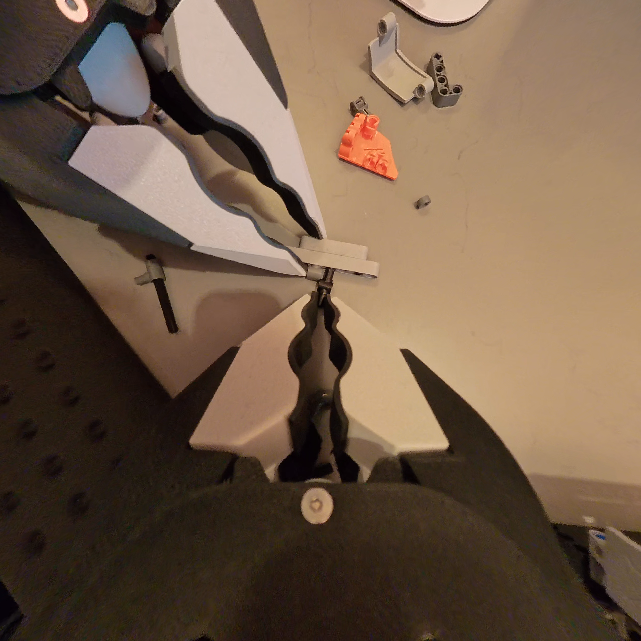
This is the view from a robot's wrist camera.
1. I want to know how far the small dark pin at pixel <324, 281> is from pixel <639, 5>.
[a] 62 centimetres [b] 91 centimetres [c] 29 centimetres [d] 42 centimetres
c
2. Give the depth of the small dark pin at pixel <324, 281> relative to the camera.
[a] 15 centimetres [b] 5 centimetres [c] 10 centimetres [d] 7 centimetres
a
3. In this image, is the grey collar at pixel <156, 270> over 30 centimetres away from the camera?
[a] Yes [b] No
b
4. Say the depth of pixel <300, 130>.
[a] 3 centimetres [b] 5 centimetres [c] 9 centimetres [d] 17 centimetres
d
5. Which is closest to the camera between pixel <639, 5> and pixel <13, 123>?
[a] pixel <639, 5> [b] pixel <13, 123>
b
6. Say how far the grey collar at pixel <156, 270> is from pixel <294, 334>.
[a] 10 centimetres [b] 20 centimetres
a
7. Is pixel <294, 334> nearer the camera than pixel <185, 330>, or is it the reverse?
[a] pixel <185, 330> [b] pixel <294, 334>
b
